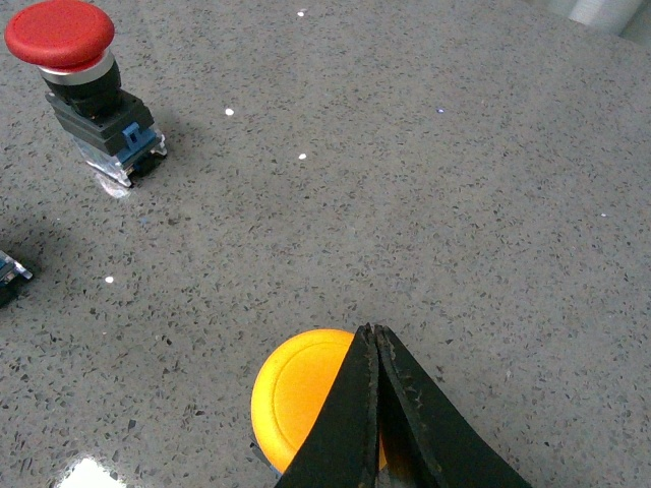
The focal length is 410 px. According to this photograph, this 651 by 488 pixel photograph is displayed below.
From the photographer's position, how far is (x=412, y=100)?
26.5 cm

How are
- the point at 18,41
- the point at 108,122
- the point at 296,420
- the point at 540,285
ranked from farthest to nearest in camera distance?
the point at 540,285, the point at 108,122, the point at 18,41, the point at 296,420

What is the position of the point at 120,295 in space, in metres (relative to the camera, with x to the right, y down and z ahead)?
(-0.094, 0.021, 0.184)

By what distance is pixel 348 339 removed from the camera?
10.6 cm

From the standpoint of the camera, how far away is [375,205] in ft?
0.72

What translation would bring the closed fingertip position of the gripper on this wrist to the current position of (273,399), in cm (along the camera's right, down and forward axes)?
(-2.0, 1.3, -0.5)

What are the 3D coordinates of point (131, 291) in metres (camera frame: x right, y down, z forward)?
(-0.089, 0.020, 0.185)

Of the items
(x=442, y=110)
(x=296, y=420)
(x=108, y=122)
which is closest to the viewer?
(x=296, y=420)

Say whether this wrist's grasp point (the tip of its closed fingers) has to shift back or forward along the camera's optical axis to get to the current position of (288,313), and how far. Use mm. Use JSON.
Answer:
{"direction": "forward", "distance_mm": 86}

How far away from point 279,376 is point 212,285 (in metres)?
0.10

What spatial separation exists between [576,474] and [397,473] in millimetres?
132

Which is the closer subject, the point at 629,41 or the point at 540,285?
the point at 540,285

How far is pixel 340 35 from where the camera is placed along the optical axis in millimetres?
294

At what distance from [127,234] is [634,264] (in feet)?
0.87

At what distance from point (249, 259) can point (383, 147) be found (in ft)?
0.35

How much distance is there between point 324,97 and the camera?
0.853 feet

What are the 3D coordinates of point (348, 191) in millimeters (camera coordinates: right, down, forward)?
(12, -32, 224)

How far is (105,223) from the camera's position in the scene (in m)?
0.20

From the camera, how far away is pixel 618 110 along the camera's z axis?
27.7 centimetres

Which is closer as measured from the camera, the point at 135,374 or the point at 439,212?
the point at 135,374

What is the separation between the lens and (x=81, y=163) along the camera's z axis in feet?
0.72

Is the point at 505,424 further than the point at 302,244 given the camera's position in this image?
No

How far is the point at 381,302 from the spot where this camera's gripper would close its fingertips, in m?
0.10

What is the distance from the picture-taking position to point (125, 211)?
0.21 meters

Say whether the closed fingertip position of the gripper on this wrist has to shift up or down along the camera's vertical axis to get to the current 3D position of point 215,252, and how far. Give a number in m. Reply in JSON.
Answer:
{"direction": "up", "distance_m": 0.021}

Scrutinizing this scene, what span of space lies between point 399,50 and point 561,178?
0.14 meters

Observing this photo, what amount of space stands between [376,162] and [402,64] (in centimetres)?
9.4
